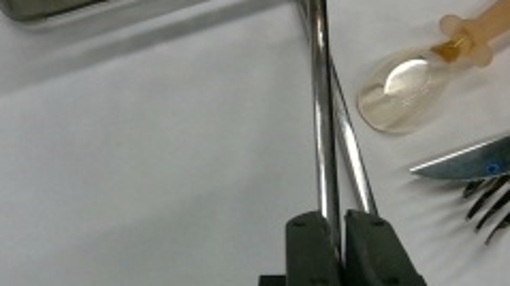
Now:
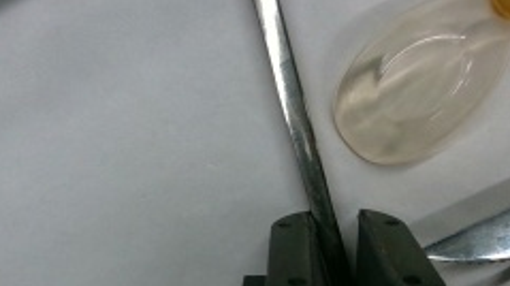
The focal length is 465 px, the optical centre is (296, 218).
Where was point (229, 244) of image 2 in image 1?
[295, 167]
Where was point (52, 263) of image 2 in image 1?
[184, 168]
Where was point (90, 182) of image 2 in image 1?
[216, 125]
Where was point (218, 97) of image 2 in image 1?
[294, 90]
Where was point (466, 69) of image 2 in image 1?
[428, 91]
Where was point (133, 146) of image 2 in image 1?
[243, 109]
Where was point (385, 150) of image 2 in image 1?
[386, 126]
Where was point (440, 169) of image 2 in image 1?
[418, 139]
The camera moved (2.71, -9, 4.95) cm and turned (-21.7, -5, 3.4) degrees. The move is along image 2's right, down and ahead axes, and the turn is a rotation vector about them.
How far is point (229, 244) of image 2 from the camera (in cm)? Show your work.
In image 1: (295, 167)
Lens distortion: small
With the camera's turn undone = (295, 167) rotated by (21.7, 5, -3.4) degrees = (329, -31)
Disparity in y = -31 − 244 = -275 px
Pixels from centre = -31 − 218 = -249 px
Depth = (focal length × move down − pixels from centre × move ahead) ÷ disparity = (465 × (-9) − (-249) × 4.95) ÷ (-275) = (-4185 − (-1232.55)) ÷ (-275) = -2952.45 ÷ (-275) = 10.7 cm
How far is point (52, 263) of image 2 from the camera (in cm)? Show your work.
In image 1: (184, 168)
Lens distortion: small
With the camera's turn undone = (184, 168) rotated by (21.7, 5, -3.4) degrees = (207, -18)
Disparity in y = -18 − 263 = -281 px
Pixels from centre = -18 − 218 = -236 px
Depth = (focal length × move down − pixels from centre × move ahead) ÷ disparity = (465 × (-9) − (-236) × 4.95) ÷ (-281) = (-4185 − (-1168.2)) ÷ (-281) = -3016.8 ÷ (-281) = 10.7 cm
